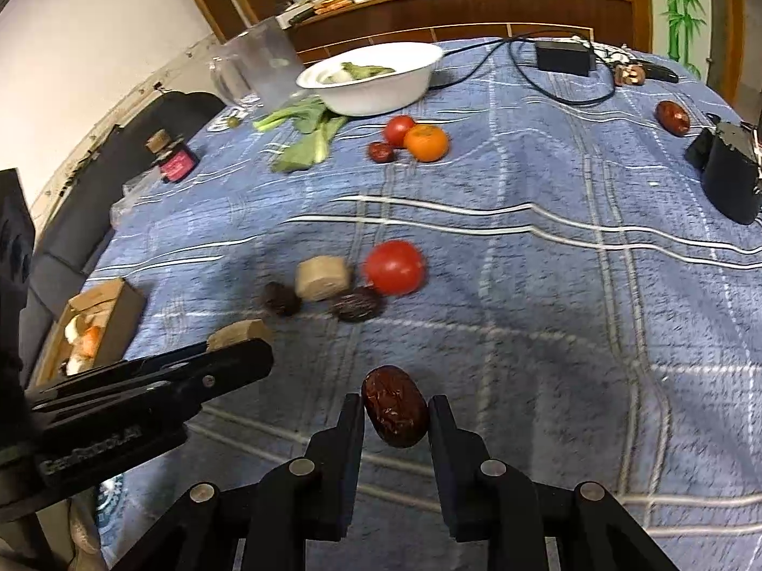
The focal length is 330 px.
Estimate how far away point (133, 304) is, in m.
0.25
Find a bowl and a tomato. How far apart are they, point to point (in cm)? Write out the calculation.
Bowl: pixel (395, 90), depth ≈ 25.6 cm
Tomato: pixel (395, 270), depth ≈ 16.6 cm
Gap across the image ≈ 18.8 cm
Depth gap = 25.6 - 16.6 = 9.0 cm
Total distance = √(gap across the image² + depth gap²) = √(18.8² + 9.0²) = 20.8 cm
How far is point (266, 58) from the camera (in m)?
0.30
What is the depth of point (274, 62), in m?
0.31
